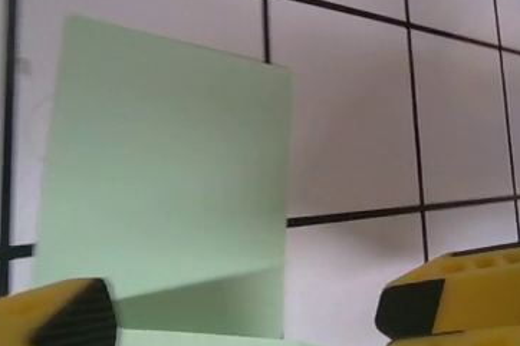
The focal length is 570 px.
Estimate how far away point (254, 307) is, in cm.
22.0
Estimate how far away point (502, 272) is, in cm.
18.9
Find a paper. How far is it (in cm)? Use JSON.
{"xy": [165, 168], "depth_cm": 20.3}
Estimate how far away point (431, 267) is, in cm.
20.0
